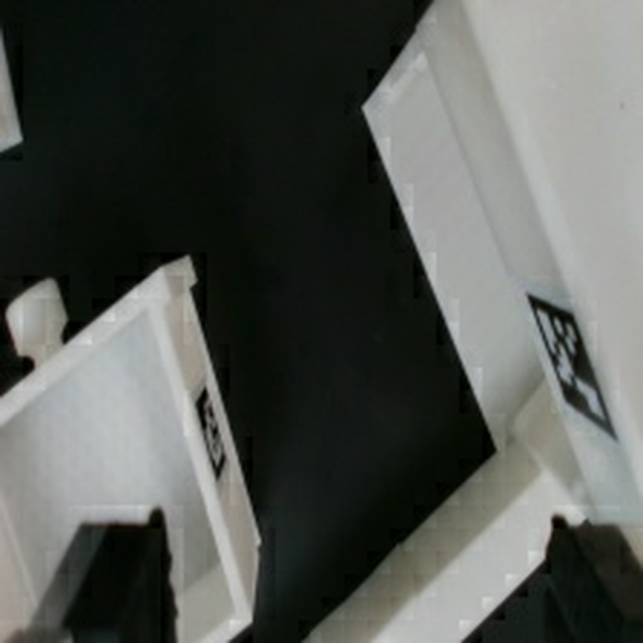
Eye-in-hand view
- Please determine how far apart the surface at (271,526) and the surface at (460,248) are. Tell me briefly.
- It comes to 0.116 m.
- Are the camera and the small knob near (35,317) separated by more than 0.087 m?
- yes
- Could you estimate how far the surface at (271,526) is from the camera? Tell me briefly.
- Estimated at 0.217 m.
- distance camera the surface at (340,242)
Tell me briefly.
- Close to 0.209 m.
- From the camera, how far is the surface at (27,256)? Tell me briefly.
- I'd say 0.200 m.
